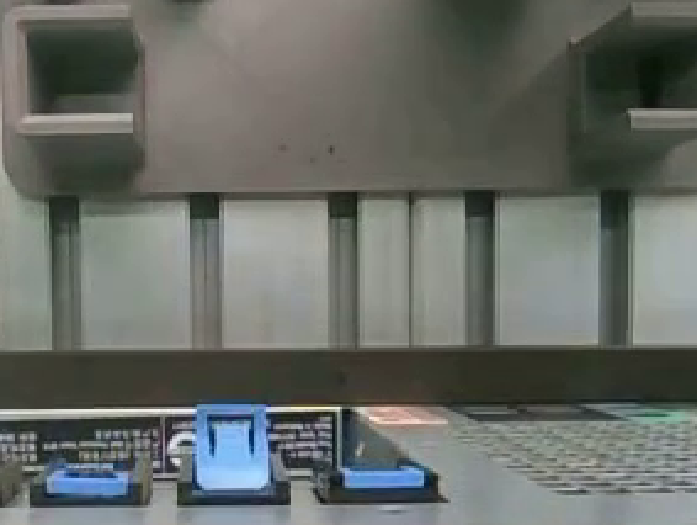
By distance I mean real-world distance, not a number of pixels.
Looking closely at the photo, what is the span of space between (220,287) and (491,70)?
3.84 inches

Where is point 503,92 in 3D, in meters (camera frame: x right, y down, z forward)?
(0.043, -0.047, 0.287)

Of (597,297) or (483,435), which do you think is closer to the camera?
(483,435)

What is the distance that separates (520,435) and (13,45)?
5.82 inches

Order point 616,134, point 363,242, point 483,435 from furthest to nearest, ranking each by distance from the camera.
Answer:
point 363,242 > point 616,134 > point 483,435

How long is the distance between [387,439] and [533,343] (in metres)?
0.098

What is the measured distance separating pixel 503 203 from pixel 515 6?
54 millimetres

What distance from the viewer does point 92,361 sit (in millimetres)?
257

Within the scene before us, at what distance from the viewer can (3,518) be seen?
4.57 inches

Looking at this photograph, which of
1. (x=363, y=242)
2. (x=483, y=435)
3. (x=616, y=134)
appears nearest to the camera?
(x=483, y=435)

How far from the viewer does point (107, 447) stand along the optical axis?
252 millimetres

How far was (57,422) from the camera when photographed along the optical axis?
250mm

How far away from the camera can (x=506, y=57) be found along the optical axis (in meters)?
0.287

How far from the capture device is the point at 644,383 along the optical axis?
0.275 meters

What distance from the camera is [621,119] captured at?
10.02 inches

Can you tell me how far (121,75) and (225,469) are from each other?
0.497 feet

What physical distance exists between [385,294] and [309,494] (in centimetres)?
14.9

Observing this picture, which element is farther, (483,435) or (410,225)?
(410,225)

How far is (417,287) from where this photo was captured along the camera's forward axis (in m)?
0.285

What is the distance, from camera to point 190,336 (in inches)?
10.76

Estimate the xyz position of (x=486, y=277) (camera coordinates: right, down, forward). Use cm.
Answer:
(3.9, 0.5, 28.8)

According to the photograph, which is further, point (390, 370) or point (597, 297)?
point (597, 297)

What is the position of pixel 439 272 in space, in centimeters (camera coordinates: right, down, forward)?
(2.6, 0.3, 28.6)
